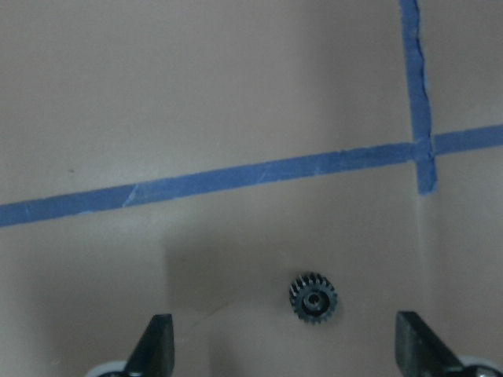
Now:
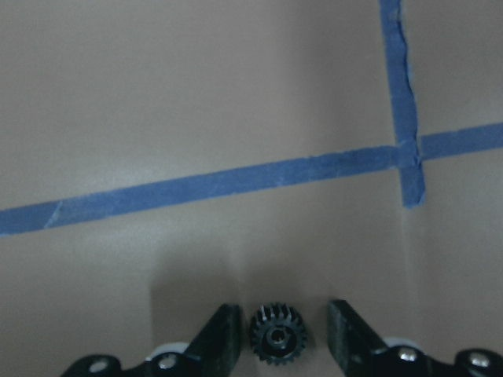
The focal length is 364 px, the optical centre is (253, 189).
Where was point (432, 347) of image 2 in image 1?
[440, 312]
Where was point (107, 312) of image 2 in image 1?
[171, 277]
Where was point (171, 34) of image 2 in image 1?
[230, 48]
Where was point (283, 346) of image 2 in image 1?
[318, 308]
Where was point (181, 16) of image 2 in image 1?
[239, 34]
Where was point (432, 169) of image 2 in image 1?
[443, 162]
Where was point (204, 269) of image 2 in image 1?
[252, 243]
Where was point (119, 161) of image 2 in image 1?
[185, 152]
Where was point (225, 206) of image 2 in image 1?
[271, 191]
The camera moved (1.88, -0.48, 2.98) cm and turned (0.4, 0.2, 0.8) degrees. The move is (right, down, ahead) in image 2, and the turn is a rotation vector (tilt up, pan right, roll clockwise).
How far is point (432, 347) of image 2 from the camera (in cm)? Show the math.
Same point in image 1: (440, 312)
Lens distortion: small
With the camera's turn undone = (440, 312) rotated by (-0.4, -0.2, -0.8) degrees = (441, 312)
Parallax in y = 312 - 347 = -35 px
Pixels from centre = 312 - 189 = 123 px
Depth = (focal length * move down - pixels from centre * move ahead) / parallax = (364 * (-0.48) - 123 * 2.98) / (-35) = (-174.72 - 366.54) / (-35) = -541.26 / (-35) = 15.5 cm
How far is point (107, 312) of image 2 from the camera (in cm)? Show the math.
Same point in image 1: (171, 277)
Lens distortion: small
With the camera's turn undone = (171, 277) rotated by (-0.4, -0.2, -0.8) degrees = (171, 281)
Parallax in x = 171 - 107 = 64 px
Pixels from centre = 171 - 253 = -82 px
Depth = (focal length * move right - pixels from centre * move ahead) / parallax = (364 * 1.88 - (-82) * 2.98) / 64 = (684.32 - (-244.36)) / 64 = 928.68 / 64 = 14.5 cm
